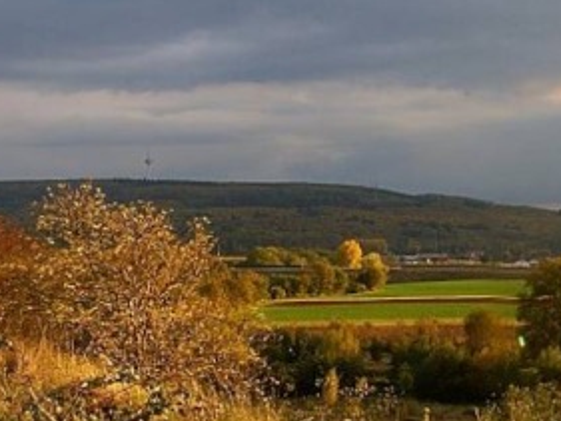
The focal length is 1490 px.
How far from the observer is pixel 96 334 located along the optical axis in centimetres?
1967

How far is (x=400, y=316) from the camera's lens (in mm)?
70160

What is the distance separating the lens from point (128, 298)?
768 inches

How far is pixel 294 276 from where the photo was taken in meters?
86.6

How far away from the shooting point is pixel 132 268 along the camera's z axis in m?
19.9

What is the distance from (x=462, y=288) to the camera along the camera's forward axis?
295ft

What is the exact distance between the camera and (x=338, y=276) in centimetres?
8640
